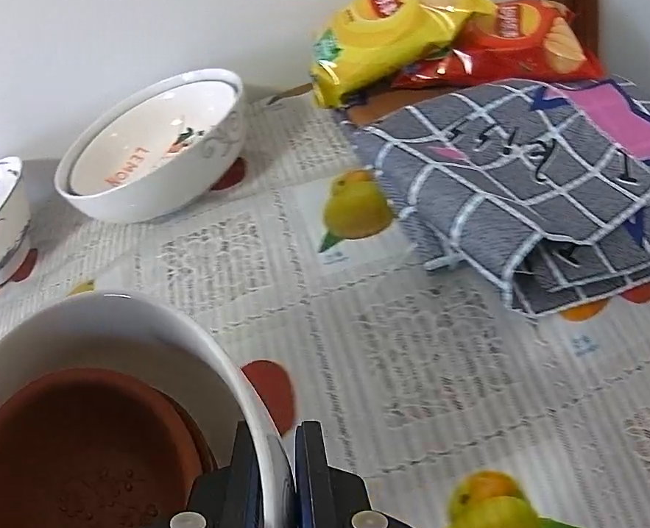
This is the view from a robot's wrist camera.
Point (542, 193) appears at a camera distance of 268 mm.
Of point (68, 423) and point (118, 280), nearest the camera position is point (68, 423).
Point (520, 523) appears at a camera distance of 179 mm.
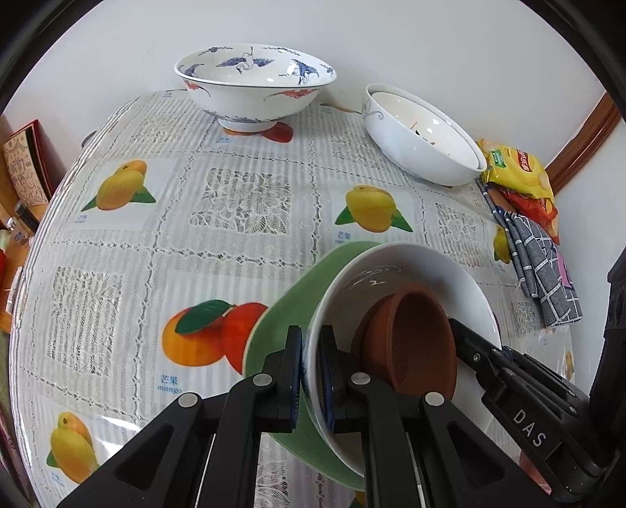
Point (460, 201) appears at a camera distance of 291 mm.
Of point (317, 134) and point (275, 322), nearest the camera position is point (275, 322).
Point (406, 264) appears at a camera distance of 128 mm.
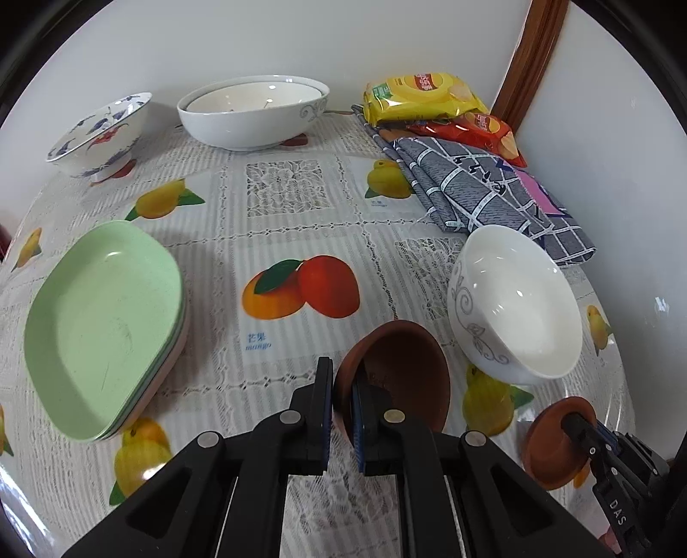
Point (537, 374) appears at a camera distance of 116 mm.
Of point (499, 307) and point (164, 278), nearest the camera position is point (164, 278).
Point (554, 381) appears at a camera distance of 179 mm.
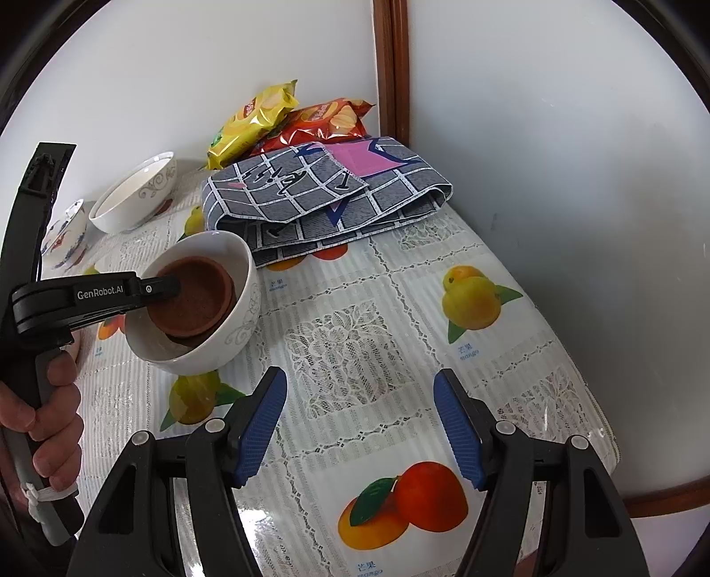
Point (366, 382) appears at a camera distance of 187 mm.
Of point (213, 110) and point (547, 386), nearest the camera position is point (547, 386).
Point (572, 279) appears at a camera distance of 273 mm.
